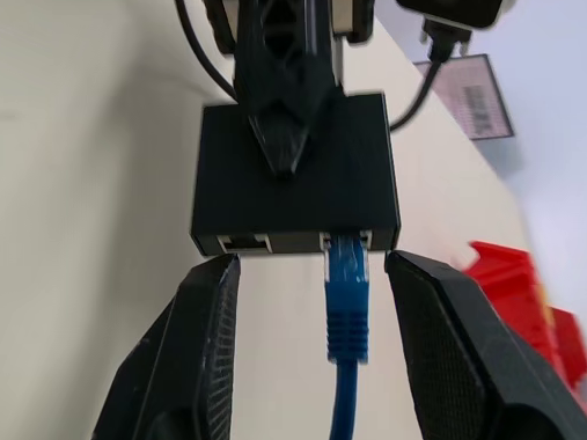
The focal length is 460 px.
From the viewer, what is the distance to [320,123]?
12.5 cm

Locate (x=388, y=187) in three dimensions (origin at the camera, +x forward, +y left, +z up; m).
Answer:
(0.118, -0.024, 0.008)

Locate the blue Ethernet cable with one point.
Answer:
[344,308]

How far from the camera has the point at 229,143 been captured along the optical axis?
12.7 centimetres

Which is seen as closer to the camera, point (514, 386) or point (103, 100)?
point (514, 386)

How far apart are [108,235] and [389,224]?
0.11m

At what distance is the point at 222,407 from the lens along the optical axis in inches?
2.79

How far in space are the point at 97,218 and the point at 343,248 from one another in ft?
0.34

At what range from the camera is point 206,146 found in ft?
0.42

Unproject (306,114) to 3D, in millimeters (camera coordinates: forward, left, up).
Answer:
(118, -3, 27)

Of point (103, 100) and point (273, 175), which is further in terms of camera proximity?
point (103, 100)

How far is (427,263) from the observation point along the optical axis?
3.53 inches

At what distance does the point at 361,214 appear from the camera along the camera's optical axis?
115 millimetres

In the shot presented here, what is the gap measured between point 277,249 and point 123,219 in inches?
3.41

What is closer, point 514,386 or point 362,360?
point 514,386

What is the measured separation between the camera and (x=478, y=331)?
68mm

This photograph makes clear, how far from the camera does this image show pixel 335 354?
10.0 centimetres

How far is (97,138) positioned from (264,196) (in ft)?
0.34
